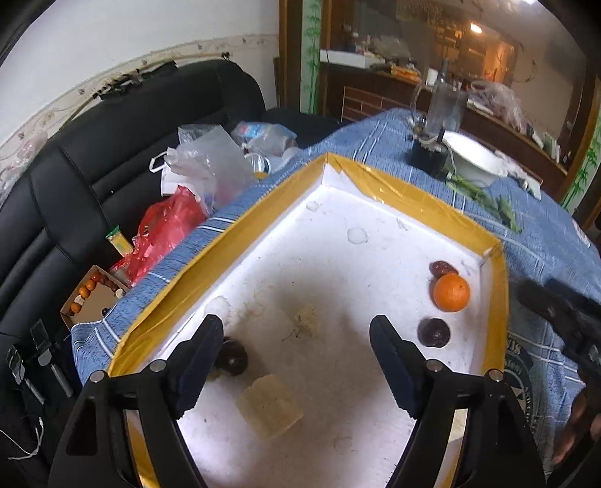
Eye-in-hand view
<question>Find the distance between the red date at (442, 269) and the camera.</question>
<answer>19.5 centimeters.</answer>
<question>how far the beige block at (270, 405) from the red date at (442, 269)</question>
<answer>18.8 centimeters.</answer>
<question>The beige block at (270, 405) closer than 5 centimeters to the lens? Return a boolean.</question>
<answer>False</answer>
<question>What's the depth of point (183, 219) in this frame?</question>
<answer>48.8 centimeters.</answer>
